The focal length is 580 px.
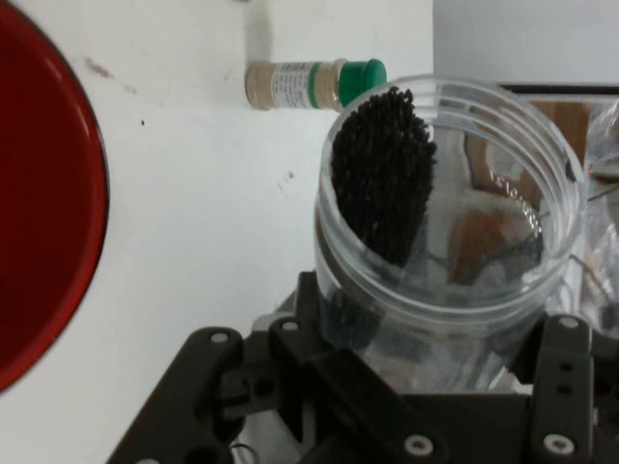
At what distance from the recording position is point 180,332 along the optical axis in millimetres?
410

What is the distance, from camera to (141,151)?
0.359 metres

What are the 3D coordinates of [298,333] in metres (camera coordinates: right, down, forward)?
(-0.003, 0.024, 0.139)

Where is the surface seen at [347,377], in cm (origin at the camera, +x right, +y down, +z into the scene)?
(0.7, 2.8, 11.2)

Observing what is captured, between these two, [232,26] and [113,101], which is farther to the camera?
[232,26]

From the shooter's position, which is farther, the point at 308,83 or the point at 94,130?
the point at 308,83

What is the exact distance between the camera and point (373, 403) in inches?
4.09

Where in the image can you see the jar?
(456, 242)

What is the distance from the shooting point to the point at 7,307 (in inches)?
9.87

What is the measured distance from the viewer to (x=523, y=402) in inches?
4.54

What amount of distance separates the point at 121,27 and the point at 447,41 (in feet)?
3.022

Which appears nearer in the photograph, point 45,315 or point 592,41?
point 45,315

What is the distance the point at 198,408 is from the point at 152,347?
28.8 centimetres

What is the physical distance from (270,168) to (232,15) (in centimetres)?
12.4

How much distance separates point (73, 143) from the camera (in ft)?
0.830

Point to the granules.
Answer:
(382, 184)

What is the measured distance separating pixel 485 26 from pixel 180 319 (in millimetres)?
913

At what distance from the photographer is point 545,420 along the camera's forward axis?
0.102 metres

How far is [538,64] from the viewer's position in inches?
42.68
